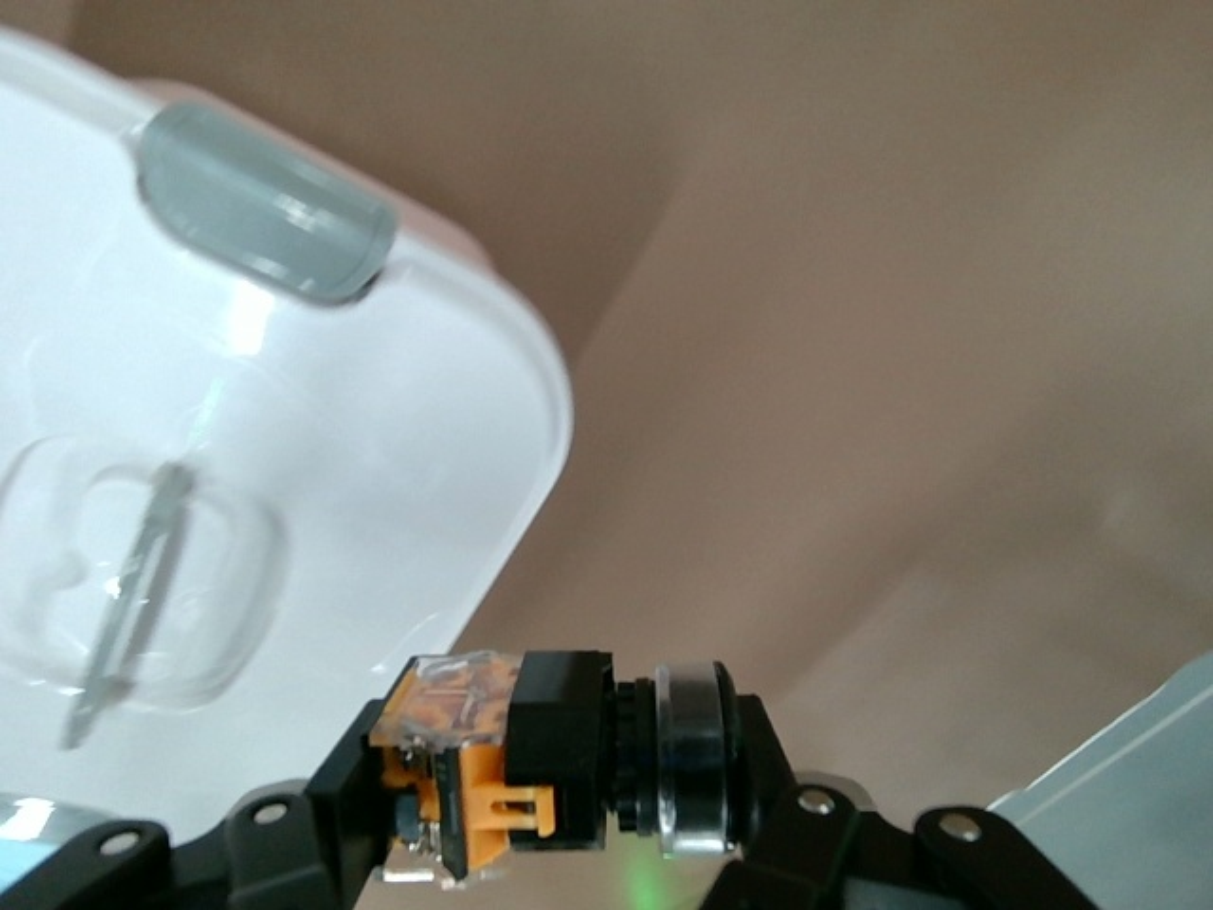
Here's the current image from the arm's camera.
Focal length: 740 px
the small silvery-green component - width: 3.6 centimetres.
